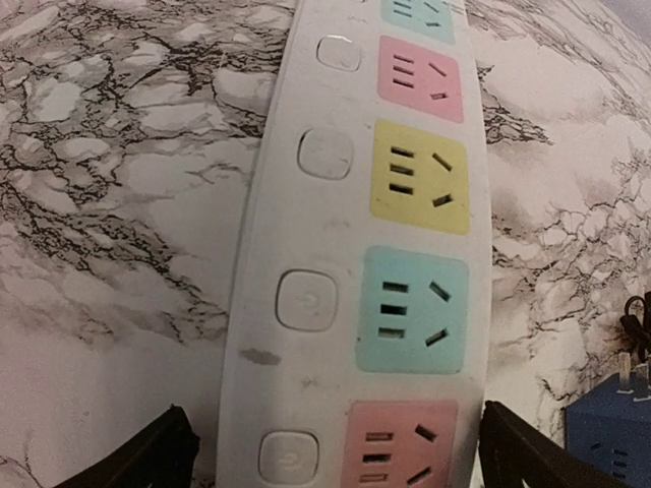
### State which side of the image the blue cube socket at (414, 294) should be moved toward to align with the gripper.
(a) left
(b) right
a

### In the image, should the yellow cube socket at (419, 185) move up or down to reach the power strip?
(a) down
(b) up
a

### Hey, the gripper's getting a bit close to the yellow cube socket at (419, 185) — which way should it scoot sideways to back off?
(a) right
(b) left
b

### Which vertical direction in the image should the gripper move in to avoid contact with the blue cube socket at (414, 294)?
(a) down
(b) up
a

